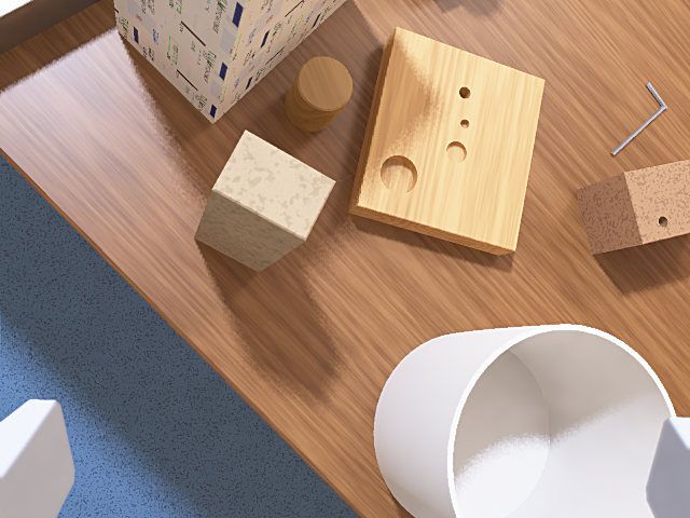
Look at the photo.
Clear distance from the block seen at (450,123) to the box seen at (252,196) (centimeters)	4.4
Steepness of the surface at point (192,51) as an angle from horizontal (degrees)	90
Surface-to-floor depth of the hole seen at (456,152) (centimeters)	0.4
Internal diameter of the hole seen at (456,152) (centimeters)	1.4
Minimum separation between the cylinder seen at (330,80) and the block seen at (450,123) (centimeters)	2.2
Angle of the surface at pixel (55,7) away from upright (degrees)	0
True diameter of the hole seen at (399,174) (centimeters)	2.4
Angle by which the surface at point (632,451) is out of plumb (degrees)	1
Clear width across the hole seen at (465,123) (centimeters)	0.6
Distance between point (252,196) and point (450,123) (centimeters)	19.2
